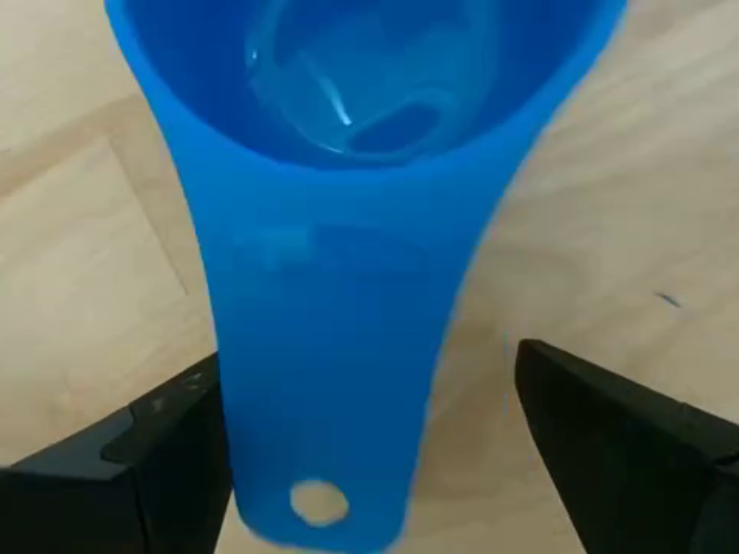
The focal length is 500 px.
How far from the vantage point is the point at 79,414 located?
0.395 feet

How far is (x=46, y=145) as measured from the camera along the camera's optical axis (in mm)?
121

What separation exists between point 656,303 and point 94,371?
0.445 feet

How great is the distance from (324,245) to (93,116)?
8.6cm

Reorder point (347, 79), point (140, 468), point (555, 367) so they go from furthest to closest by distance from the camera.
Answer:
point (347, 79) → point (555, 367) → point (140, 468)

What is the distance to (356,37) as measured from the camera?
4.54 inches

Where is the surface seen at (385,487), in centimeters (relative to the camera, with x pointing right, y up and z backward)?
(0.3, -4.0, -9.4)

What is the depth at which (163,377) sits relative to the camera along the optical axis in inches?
4.73

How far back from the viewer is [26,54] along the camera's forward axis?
4.78 inches

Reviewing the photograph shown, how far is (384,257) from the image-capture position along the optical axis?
0.248ft

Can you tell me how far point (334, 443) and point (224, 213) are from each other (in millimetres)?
45

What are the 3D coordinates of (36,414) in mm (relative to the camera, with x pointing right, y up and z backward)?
(-86, -35, -121)

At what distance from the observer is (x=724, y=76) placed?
0.117 metres

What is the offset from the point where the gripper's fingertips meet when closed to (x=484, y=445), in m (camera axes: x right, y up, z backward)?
(0.024, -0.019, -0.008)

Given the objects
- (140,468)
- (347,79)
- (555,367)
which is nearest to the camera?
(140,468)

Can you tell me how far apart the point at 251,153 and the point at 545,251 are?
0.245 ft

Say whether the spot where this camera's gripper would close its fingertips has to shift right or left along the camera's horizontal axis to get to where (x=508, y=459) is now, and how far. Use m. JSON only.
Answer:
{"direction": "right", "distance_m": 0.030}

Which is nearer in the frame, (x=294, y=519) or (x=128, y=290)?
(x=294, y=519)

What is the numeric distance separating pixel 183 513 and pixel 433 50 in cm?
10.6

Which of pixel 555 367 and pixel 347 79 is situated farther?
pixel 347 79

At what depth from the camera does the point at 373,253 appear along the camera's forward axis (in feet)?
0.247

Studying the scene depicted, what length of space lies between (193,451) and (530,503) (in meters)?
0.081

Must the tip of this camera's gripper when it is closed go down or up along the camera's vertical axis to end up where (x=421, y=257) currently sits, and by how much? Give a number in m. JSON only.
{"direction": "up", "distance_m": 0.023}

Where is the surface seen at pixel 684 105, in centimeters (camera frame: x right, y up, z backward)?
(7.1, 3.9, -11.8)

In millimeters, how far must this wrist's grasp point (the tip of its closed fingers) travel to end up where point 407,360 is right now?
28

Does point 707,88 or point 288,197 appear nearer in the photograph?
point 288,197

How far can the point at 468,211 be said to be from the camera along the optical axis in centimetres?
7.4
